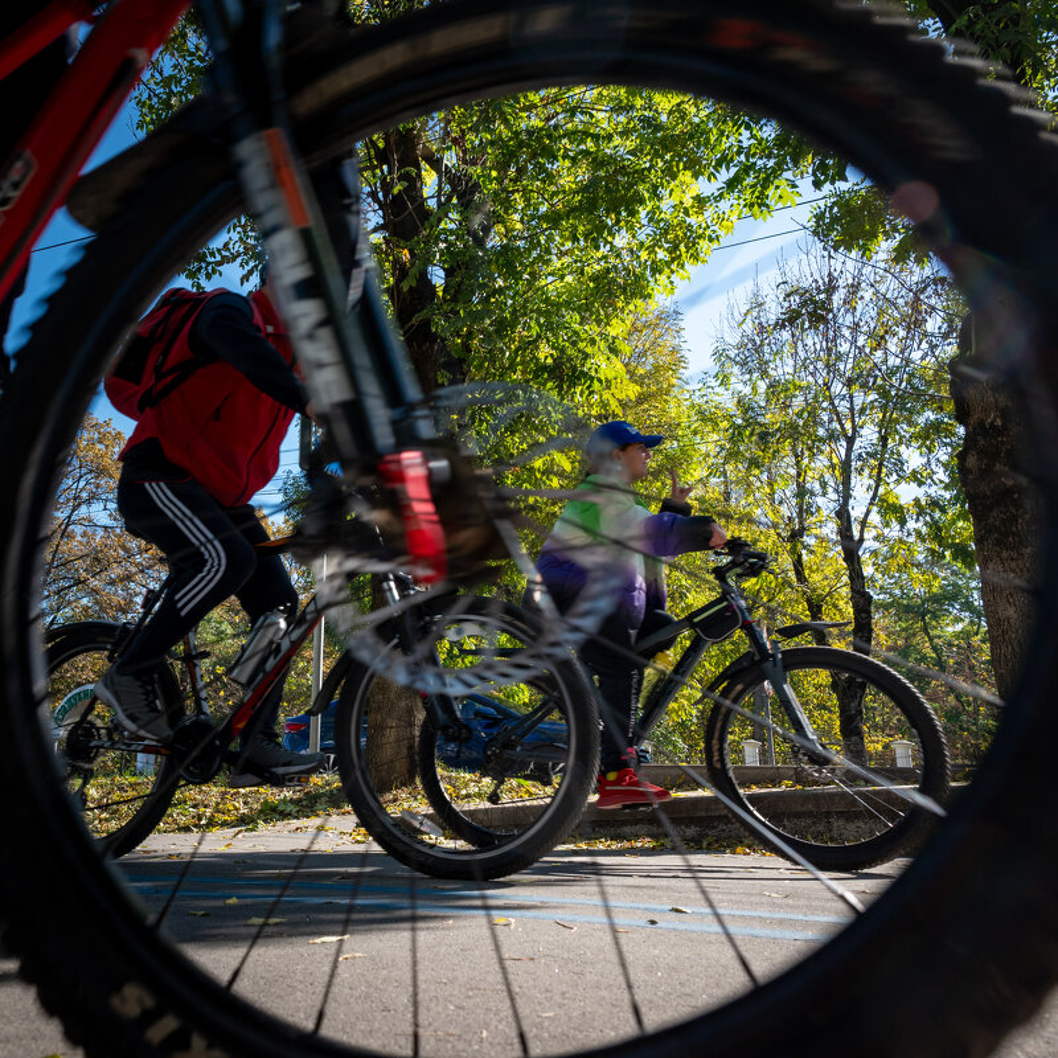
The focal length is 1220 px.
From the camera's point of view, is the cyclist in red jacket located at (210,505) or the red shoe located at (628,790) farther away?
red shoe
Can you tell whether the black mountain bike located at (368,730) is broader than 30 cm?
Yes
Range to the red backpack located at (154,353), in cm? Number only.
313.0
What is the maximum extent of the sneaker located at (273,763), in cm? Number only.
25.8
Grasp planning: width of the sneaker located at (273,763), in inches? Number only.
4.3
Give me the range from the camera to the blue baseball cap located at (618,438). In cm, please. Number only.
385.4
